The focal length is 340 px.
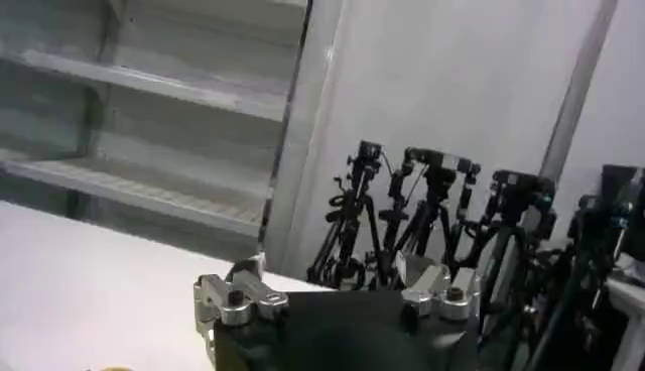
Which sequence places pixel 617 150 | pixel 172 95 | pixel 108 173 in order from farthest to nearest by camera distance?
pixel 617 150
pixel 108 173
pixel 172 95

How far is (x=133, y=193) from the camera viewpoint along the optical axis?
1074mm

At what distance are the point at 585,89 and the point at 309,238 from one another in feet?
4.410

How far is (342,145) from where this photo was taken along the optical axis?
150.4cm

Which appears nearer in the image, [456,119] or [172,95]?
[172,95]

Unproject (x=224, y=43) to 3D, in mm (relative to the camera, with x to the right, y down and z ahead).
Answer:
(-419, -606, 1361)

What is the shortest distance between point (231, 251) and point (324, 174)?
519 millimetres

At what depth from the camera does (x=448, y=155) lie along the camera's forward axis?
1.117m

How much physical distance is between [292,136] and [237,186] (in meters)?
0.541

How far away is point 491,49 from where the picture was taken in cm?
143.2

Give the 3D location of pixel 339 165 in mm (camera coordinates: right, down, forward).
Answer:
(57, -118, 1513)

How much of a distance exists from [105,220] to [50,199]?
0.207 metres

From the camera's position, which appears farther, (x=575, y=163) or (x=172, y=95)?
(x=575, y=163)

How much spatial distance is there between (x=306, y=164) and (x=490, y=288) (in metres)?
0.869

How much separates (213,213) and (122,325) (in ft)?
2.266

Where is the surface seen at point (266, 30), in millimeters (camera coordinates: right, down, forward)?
(-241, -647, 1336)

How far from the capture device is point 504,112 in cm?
146.4

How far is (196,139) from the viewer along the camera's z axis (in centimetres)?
139.2

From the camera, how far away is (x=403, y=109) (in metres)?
1.490

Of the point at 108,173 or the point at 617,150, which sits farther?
the point at 617,150

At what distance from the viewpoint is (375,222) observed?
1173 millimetres

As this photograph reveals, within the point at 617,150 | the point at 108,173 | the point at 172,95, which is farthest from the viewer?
the point at 617,150

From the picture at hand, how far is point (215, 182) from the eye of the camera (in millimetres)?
1408
